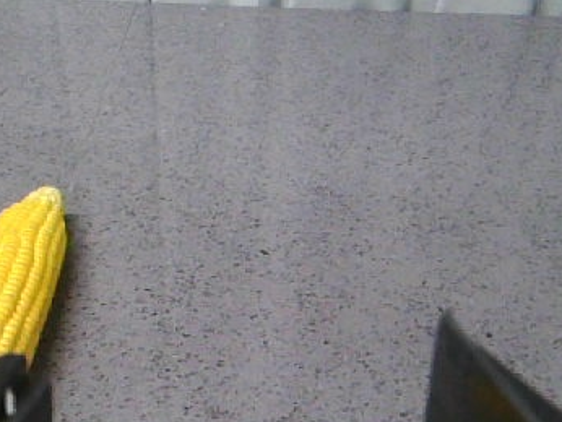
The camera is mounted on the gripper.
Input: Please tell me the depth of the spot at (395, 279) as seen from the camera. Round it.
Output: 18 inches
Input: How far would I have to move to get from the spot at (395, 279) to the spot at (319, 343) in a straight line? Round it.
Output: 3 inches
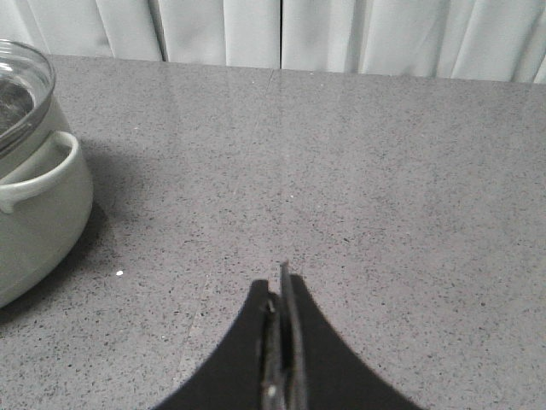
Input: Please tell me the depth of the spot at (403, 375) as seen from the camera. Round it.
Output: 12 inches
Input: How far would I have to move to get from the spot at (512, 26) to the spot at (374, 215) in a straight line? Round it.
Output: 15 inches
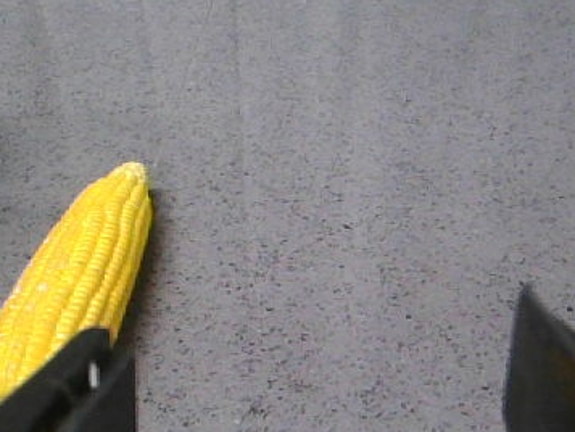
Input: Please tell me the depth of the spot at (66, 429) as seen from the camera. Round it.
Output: 4 inches
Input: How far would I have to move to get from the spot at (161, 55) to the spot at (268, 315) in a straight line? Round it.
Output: 11 inches
